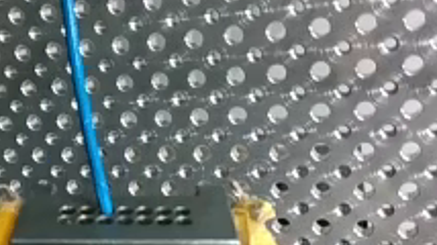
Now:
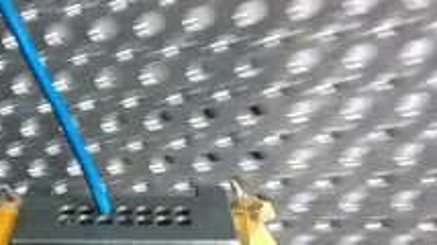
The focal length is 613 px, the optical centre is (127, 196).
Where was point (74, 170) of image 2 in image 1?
out of view
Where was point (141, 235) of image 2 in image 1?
moved
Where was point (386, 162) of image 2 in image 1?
out of view
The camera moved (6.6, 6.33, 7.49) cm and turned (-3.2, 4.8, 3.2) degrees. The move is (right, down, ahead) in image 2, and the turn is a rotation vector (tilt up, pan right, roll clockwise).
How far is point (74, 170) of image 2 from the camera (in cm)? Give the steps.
Same point in image 1: out of view, so can't triangulate
Depth ≈ 28.6 cm
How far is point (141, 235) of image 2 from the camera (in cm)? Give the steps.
Same point in image 1: it moved, so can't triangulate
Depth ≈ 11.4 cm
